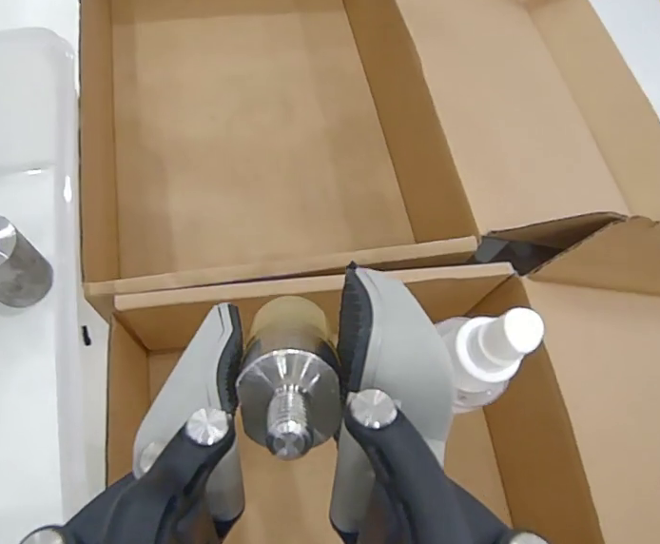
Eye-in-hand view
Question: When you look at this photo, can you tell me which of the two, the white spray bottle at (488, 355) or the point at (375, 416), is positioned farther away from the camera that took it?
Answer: white spray bottle at (488, 355)

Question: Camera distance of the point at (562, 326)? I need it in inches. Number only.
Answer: 9.7

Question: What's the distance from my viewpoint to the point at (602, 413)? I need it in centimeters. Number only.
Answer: 23.1

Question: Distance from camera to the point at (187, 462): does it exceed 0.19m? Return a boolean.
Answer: False

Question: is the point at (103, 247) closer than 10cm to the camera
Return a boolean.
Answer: False

